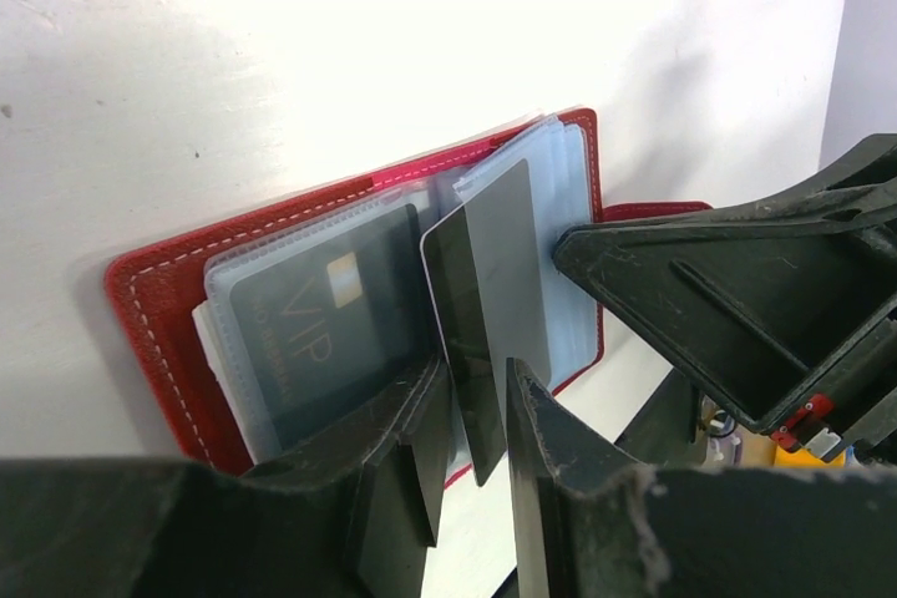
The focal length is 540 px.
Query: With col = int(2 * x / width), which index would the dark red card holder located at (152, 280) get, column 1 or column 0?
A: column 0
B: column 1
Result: A: column 0
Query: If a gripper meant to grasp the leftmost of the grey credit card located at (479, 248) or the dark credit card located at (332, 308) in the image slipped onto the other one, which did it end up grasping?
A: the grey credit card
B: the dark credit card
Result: A: the grey credit card
